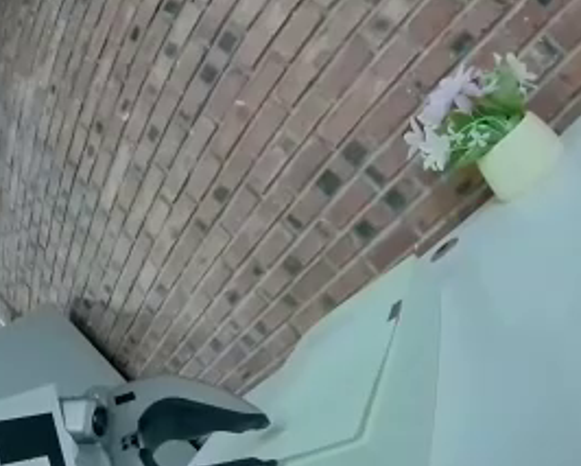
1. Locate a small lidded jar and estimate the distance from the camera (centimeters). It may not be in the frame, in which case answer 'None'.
None
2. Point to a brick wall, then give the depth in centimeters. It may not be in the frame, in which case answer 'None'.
(x=271, y=51), 66.6 cm
